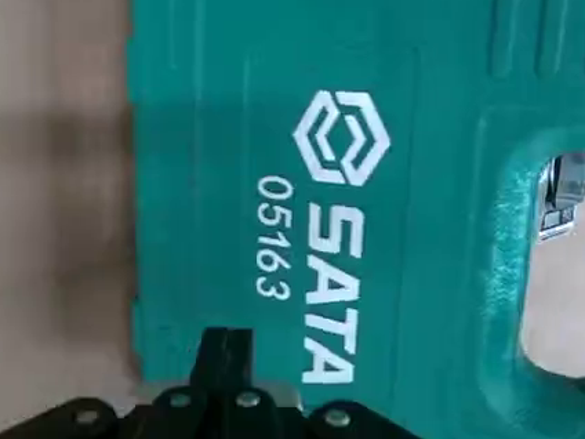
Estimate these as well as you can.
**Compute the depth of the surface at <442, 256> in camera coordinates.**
about 20.2 cm

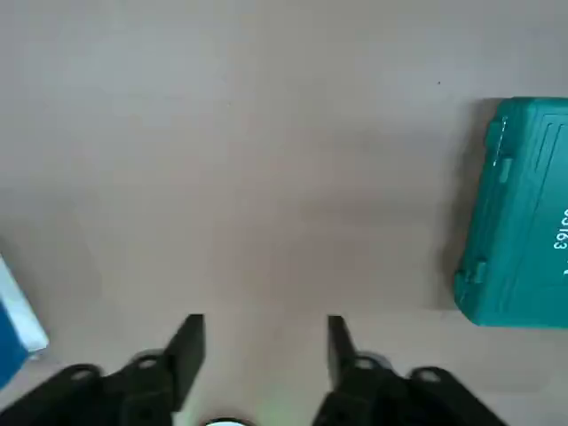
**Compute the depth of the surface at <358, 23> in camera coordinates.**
about 45.5 cm

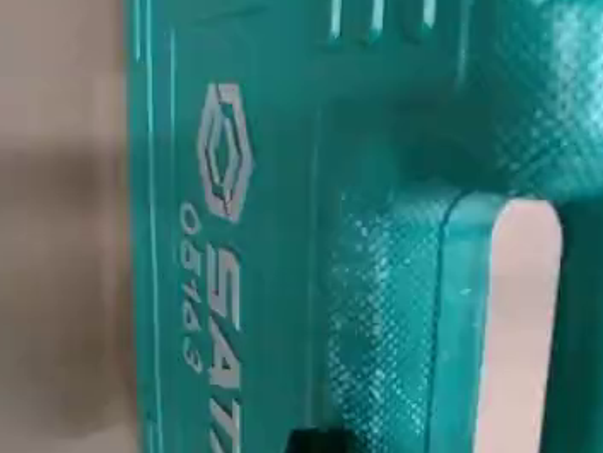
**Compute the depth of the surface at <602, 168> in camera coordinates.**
about 12.0 cm

